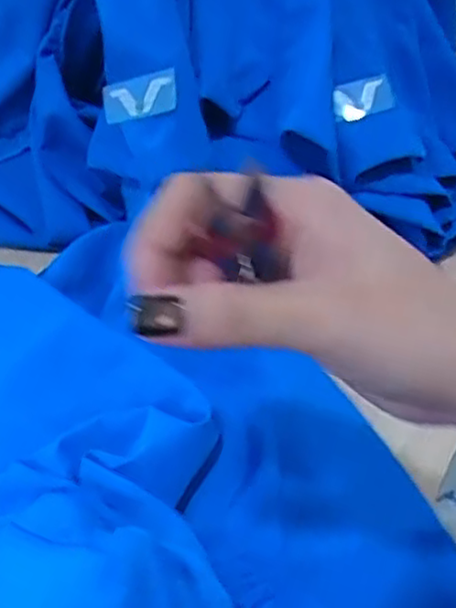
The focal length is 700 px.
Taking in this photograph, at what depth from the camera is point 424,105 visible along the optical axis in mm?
498

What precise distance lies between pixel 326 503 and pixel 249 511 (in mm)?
47

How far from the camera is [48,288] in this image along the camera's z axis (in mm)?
441

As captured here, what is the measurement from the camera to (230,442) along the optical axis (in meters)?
0.386

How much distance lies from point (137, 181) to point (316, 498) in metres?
0.238

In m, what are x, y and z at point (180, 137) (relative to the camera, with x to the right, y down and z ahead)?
(-0.030, -0.107, 0.445)

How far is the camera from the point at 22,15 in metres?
0.507

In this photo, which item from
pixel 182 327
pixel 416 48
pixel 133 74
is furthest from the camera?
pixel 416 48

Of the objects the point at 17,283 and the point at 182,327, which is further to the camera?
the point at 17,283

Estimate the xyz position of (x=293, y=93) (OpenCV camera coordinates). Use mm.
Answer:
(44, -142, 466)

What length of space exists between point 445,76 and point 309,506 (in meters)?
0.326

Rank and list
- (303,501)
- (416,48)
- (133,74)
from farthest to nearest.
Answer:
1. (416,48)
2. (133,74)
3. (303,501)

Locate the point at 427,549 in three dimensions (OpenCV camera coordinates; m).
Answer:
(0.109, 0.134, 0.379)

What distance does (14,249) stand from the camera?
0.547m

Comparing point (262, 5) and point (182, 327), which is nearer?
point (182, 327)

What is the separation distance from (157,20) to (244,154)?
100 millimetres

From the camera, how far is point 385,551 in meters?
0.374

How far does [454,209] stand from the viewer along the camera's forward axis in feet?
1.702

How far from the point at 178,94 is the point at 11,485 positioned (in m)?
0.247

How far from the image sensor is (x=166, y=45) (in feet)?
1.371

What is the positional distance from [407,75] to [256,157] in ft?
0.420

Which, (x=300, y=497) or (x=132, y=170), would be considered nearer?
(x=300, y=497)

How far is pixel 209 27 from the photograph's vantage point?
0.451 m
